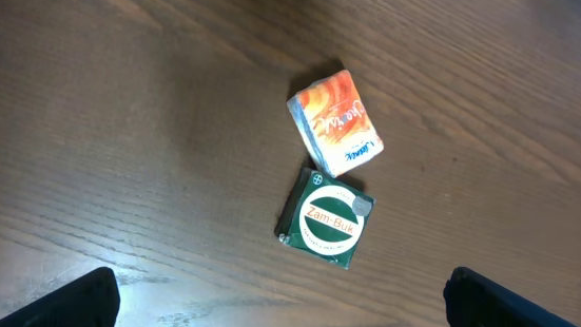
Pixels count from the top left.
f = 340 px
From where the picture was taken, point (156, 315) is about 9.9 in away.
Point (128, 90) lies at roughly 9.7 in from the camera.
As far as I can tell, point (381, 266) is 12.4 in from the camera.
Out of point (449, 180) and point (157, 168), closest to the camera is point (157, 168).
The depth of point (31, 64) is 8.9 in.
Point (3, 53) appears at a camera distance of 8.7 in.
A string stretched from point (3, 53) to point (156, 315) would measure 8.4 in.
